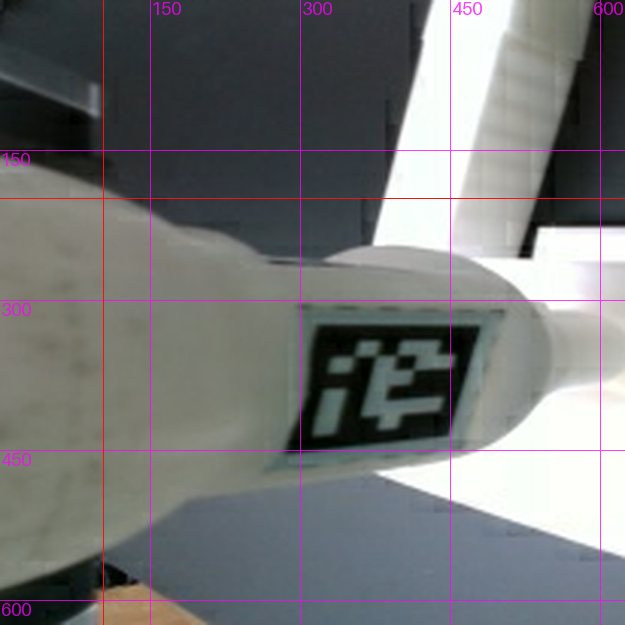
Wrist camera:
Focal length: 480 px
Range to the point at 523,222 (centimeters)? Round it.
20 cm
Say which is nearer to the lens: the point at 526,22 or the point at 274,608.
The point at 526,22
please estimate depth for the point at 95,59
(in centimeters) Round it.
33 cm
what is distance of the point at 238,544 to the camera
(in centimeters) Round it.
28 cm
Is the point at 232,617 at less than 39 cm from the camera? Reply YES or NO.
YES
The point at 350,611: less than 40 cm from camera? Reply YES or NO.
YES
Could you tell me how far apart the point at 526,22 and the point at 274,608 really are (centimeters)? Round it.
29 cm
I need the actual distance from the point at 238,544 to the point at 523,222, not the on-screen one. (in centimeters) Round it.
21 cm
